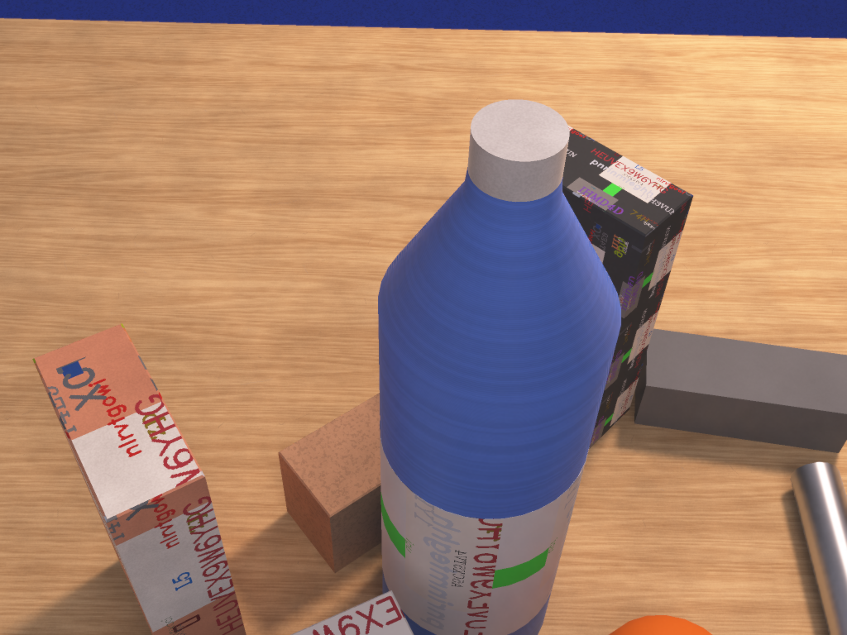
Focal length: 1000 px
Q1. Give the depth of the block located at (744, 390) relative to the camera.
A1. 0.585 m

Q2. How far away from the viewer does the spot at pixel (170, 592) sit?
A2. 0.423 m

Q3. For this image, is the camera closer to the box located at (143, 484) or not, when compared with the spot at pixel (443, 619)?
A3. Yes

